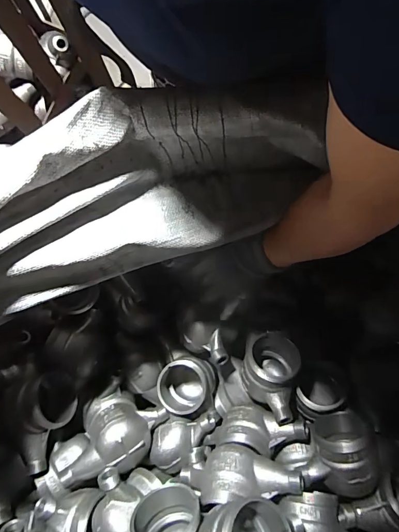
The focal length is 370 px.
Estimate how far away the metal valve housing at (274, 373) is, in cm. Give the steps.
Edges: (290, 340), (277, 422)
Physical span ≈ 13.4 cm
Span in pixels = √((290 - 277)² + (422 - 340)²) = 83 px
Depth = focal length × physical span / span in pixels = 370 × 13.4 / 83 = 59.7 cm
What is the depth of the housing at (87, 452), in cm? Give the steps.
Edges: (35, 481), (150, 439)
Physical span ≈ 19.0 cm
Span in pixels = √((150 - 35)² + (481 - 439)²) = 122 px
Depth = focal length × physical span / span in pixels = 370 × 19.0 / 122 = 57.6 cm
